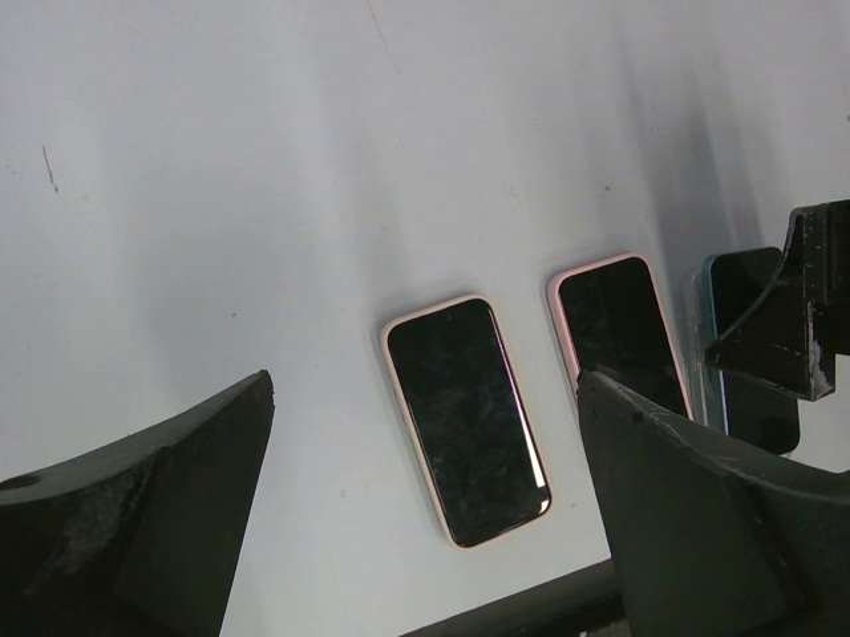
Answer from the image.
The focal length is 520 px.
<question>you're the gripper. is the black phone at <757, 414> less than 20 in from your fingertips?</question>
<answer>yes</answer>
